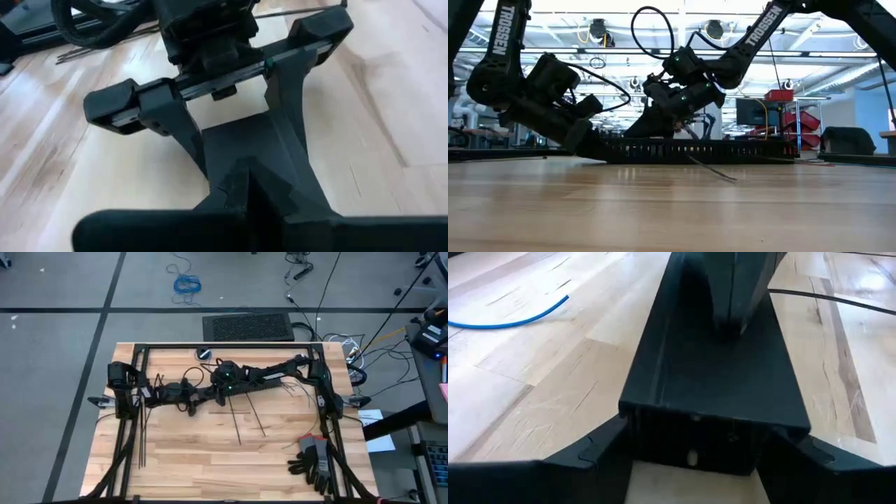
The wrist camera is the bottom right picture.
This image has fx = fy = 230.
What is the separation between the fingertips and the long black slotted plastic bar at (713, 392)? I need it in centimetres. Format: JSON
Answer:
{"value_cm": 3.4}
